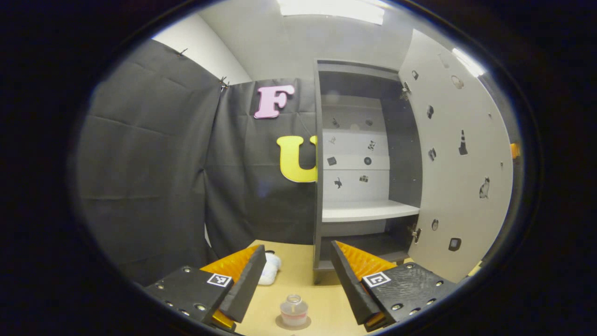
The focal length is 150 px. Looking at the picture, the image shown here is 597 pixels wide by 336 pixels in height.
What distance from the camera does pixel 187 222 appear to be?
0.720 meters

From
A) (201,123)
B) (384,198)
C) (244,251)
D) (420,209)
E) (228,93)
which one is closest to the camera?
(244,251)

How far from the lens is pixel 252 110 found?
104.9cm

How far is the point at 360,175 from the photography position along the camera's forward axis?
706 mm

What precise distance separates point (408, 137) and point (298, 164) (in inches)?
25.03

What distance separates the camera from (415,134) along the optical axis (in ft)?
1.437

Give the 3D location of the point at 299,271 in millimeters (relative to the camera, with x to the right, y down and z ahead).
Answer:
(5, 543, 542)

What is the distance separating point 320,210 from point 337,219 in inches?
2.82

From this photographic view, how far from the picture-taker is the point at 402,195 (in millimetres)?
544

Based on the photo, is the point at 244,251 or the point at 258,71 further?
the point at 258,71

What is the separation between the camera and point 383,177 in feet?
2.268

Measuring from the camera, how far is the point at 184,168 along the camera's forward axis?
2.523 feet

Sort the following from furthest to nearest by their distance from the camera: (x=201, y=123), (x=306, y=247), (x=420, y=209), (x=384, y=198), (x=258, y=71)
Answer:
(x=258, y=71) → (x=201, y=123) → (x=306, y=247) → (x=384, y=198) → (x=420, y=209)

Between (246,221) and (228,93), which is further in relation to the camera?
(228,93)

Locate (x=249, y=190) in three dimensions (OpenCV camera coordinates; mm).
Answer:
(-316, 168, 923)

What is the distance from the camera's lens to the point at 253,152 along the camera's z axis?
96.5 cm

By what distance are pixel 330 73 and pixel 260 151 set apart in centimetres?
68.6

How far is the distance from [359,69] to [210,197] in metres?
1.225

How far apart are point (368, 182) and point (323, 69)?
639mm

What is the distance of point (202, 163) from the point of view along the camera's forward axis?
0.942m

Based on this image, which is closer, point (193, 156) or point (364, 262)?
point (364, 262)

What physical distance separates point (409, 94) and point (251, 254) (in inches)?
28.28

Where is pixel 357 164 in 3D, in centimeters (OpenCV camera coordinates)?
(30.0, -2.2, 71.4)
